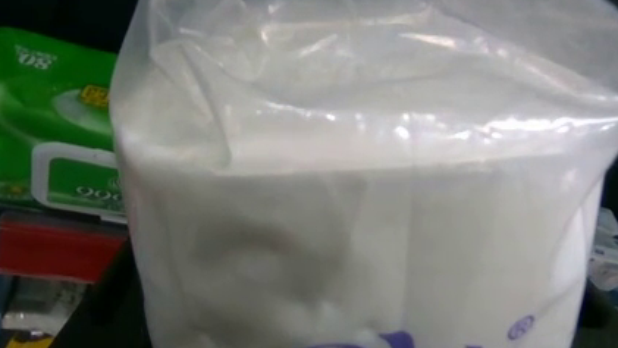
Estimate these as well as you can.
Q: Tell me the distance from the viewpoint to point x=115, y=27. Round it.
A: 47 cm
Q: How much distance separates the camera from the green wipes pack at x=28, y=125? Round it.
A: 23 cm
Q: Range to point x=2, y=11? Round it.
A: 41 cm
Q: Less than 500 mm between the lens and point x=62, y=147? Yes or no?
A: yes
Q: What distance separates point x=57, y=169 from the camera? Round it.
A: 24 cm
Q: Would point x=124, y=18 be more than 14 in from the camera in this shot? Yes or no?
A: yes
